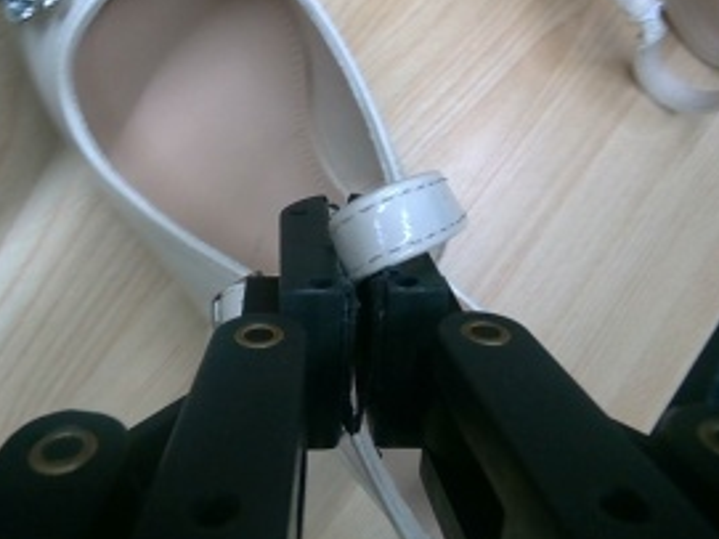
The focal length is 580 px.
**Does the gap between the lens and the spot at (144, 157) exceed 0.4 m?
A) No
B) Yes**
A) No

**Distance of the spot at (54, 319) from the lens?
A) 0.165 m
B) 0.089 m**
A) 0.165 m

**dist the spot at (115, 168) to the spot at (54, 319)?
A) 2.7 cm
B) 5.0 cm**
B) 5.0 cm

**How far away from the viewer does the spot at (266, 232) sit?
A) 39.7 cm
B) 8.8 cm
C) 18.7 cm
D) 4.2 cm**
C) 18.7 cm

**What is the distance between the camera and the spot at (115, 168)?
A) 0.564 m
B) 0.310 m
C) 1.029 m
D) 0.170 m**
D) 0.170 m

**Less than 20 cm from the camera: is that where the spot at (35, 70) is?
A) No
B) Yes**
B) Yes

